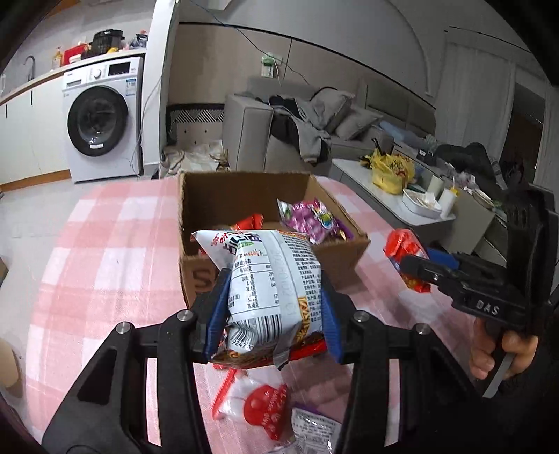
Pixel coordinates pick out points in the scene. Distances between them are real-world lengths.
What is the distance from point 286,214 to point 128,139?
5.533 ft

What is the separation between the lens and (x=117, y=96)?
1.077m

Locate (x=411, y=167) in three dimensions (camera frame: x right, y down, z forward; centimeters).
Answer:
(101.2, -39.4, 129.1)

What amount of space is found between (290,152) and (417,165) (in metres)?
1.070

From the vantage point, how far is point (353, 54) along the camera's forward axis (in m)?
2.029

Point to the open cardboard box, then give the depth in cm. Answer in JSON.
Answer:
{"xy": [244, 196], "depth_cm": 39.4}

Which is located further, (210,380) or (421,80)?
(421,80)

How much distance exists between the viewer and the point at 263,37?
1643 millimetres

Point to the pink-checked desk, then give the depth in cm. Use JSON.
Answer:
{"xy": [104, 251], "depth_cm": 32.0}

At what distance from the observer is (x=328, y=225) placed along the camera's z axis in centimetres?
32.8

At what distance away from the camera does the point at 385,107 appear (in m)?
2.666

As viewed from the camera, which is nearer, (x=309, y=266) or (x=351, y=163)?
(x=309, y=266)

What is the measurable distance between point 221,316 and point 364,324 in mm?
60

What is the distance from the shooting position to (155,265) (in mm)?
330

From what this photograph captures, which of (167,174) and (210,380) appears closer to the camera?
(210,380)

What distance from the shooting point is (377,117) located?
2.075 metres

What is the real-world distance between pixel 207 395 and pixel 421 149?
211.5 centimetres

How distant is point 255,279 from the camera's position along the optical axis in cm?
10.3

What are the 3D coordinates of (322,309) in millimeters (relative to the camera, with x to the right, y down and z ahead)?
(26, 44, 99)

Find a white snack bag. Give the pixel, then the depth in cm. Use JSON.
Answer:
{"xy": [268, 279], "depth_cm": 10.5}
